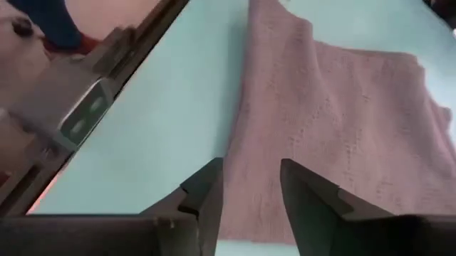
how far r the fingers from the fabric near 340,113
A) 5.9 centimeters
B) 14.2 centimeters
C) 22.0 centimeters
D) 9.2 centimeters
C
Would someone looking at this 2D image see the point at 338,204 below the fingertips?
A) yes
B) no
A
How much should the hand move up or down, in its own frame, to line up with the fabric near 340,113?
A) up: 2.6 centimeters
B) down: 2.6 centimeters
B
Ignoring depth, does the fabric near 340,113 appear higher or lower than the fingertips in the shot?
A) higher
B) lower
A
